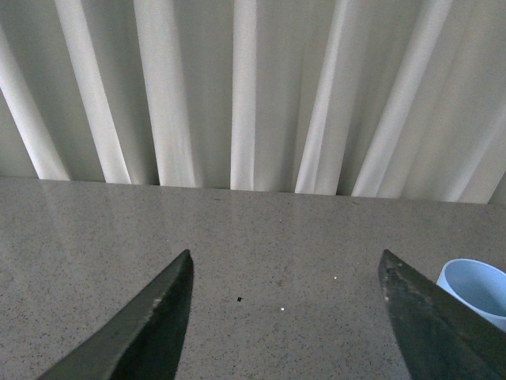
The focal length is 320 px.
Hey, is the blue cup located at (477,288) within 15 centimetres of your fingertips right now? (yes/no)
No
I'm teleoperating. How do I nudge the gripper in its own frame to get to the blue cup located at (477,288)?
24.9 centimetres right, 20.2 centimetres down, 17.8 centimetres forward
